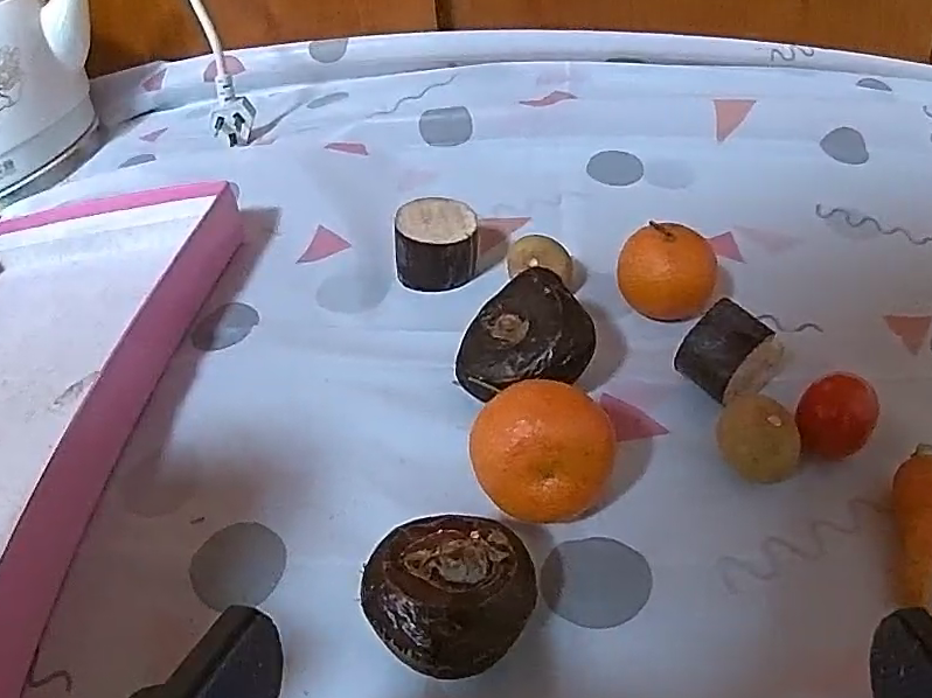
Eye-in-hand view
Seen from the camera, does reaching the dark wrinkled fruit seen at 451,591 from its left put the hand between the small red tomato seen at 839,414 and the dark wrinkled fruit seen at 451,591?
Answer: no
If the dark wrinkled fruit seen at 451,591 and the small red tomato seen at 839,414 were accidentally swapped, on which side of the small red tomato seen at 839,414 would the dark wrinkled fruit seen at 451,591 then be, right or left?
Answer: right
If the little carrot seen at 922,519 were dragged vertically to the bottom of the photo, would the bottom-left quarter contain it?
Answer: no
